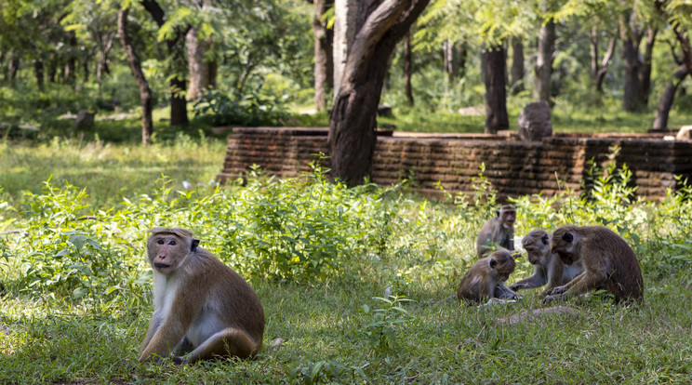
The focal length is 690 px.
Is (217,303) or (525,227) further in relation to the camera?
(525,227)

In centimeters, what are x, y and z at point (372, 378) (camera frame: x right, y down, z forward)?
(16, 115, 427)

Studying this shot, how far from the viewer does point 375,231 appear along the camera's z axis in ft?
26.4

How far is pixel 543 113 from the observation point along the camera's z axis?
44.5 ft

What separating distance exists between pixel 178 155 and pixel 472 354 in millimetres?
14011

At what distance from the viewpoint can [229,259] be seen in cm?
693

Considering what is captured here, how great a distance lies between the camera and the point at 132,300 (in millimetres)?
6047

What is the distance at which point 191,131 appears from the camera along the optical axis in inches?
816

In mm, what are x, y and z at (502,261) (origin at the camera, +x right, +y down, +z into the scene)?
(1367, 604, 6043)

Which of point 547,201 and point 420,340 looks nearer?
point 420,340

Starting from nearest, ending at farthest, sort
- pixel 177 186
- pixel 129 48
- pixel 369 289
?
1. pixel 369 289
2. pixel 177 186
3. pixel 129 48

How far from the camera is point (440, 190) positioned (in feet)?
39.7

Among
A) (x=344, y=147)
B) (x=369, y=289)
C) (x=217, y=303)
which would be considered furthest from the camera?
(x=344, y=147)

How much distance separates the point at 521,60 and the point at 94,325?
3052cm

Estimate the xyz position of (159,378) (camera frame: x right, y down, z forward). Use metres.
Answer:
(-1.17, 1.16, 4.34)

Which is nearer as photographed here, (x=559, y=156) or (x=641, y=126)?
(x=559, y=156)

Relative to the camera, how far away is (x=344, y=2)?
11.4 meters

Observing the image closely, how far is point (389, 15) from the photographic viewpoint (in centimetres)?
973

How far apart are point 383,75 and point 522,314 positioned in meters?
5.76

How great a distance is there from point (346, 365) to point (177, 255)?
124 cm

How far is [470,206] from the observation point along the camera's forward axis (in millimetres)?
10891

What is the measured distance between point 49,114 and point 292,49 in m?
11.4

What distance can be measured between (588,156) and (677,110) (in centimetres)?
2526
